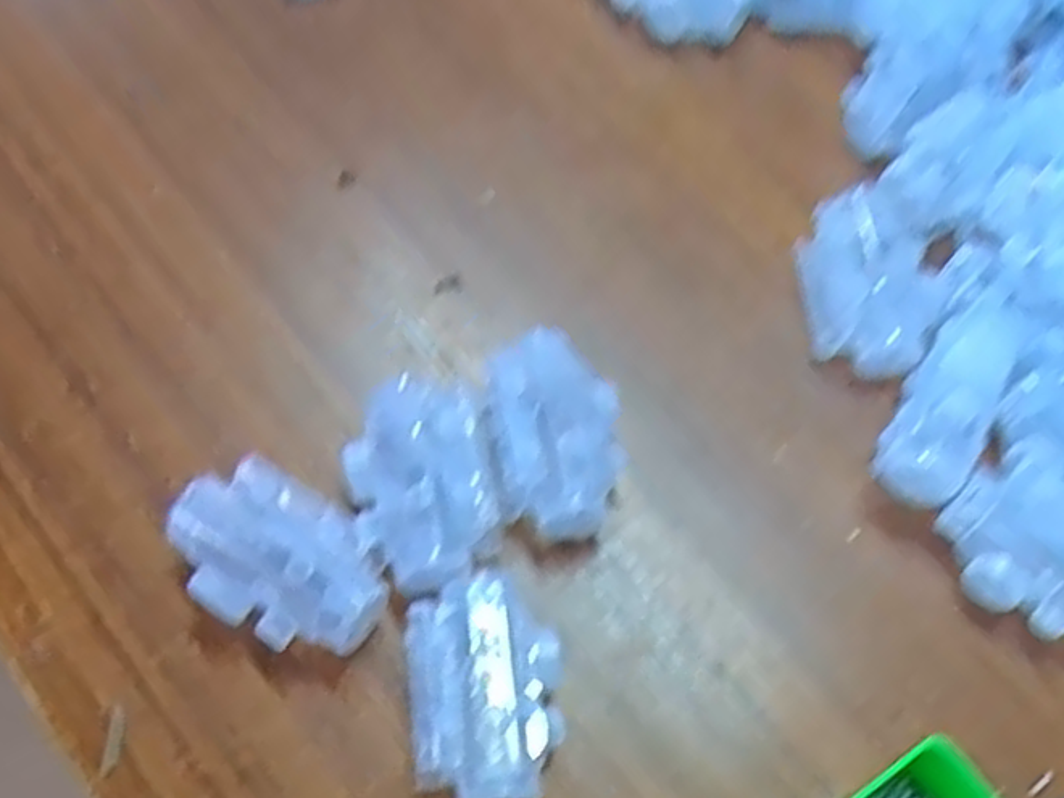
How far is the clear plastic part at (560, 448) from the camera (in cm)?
35.9
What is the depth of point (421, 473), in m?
0.333
